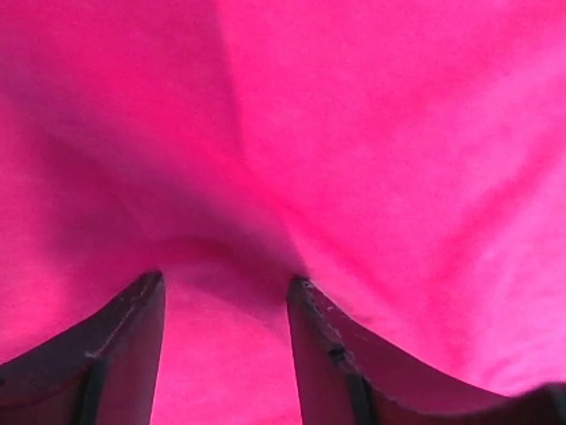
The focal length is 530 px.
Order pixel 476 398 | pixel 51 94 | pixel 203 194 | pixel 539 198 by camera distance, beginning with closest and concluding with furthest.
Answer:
pixel 476 398 → pixel 51 94 → pixel 203 194 → pixel 539 198

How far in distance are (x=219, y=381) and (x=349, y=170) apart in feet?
0.271

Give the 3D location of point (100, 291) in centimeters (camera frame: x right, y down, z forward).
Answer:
(-5.2, 2.2, 14.6)

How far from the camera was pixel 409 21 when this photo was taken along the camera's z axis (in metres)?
0.130

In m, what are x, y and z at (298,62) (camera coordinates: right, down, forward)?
(0.003, -0.036, 0.128)

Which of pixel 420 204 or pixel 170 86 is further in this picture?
pixel 420 204

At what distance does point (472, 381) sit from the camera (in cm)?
20.2

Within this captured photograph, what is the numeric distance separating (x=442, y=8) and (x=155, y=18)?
0.068 metres

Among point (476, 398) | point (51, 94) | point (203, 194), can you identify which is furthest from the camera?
point (203, 194)

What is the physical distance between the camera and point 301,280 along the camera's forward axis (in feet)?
0.494

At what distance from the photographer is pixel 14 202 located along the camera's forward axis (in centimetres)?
12.7

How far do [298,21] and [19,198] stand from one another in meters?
0.080

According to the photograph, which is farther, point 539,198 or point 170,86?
point 539,198

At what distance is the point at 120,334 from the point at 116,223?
4.7cm

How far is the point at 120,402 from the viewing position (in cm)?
9.6

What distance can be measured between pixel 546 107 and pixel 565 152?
1.7cm

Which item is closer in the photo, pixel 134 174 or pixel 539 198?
pixel 134 174

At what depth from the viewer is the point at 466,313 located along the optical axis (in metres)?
0.183

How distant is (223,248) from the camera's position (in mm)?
149

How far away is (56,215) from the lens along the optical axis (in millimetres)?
132

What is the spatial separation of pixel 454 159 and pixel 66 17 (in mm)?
106

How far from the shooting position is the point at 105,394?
0.085m

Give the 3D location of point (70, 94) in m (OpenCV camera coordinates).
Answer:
(-0.049, -0.027, 0.118)
